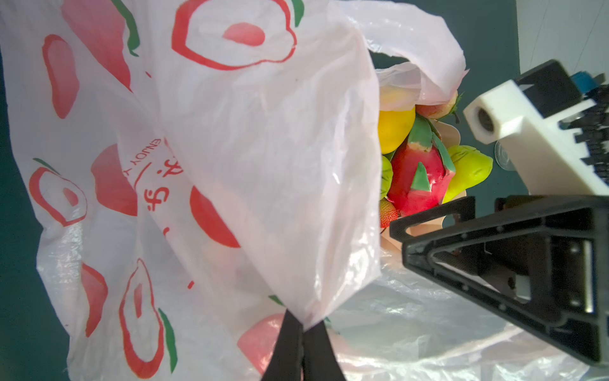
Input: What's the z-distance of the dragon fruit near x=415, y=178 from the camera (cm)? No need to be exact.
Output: Approx. 29cm
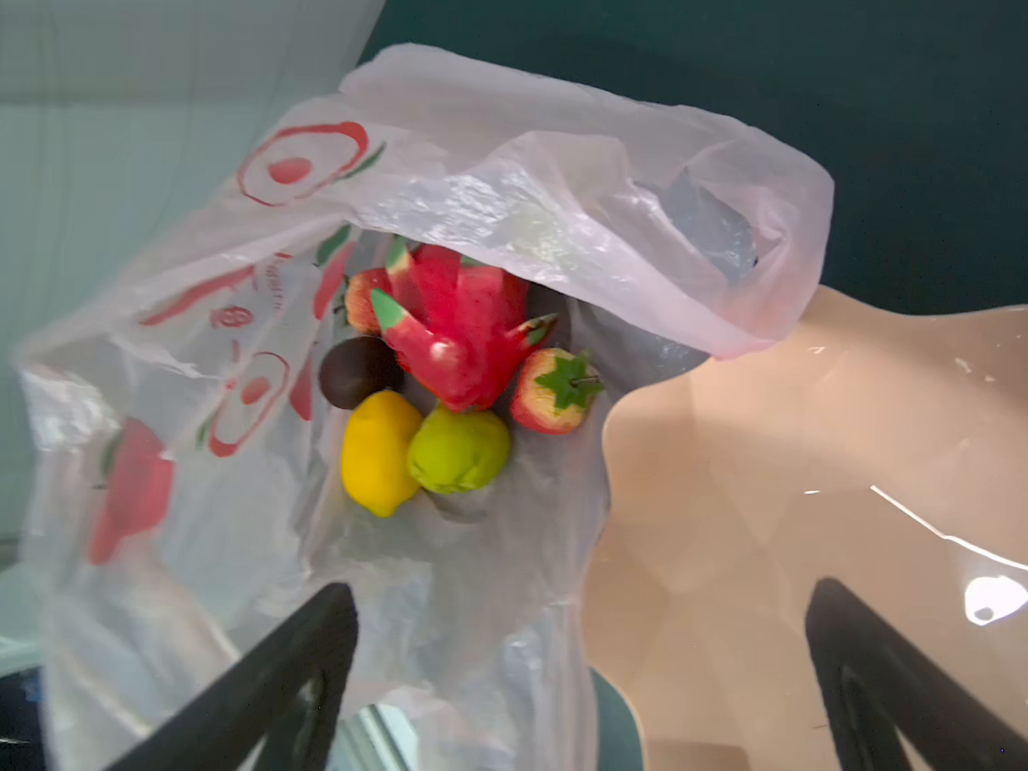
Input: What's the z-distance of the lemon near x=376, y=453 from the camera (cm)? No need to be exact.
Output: Approx. 34cm
